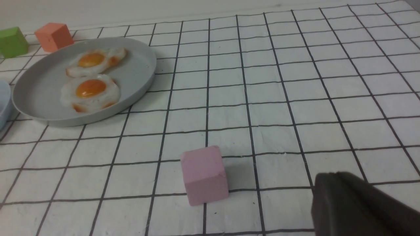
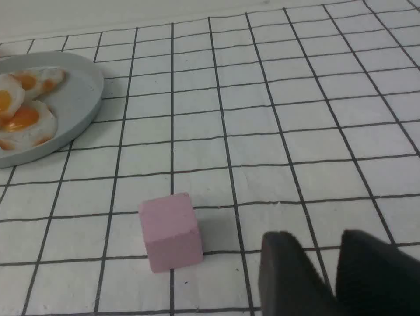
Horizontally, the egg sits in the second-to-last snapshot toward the left.
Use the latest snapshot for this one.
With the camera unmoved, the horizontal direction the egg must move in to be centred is right.
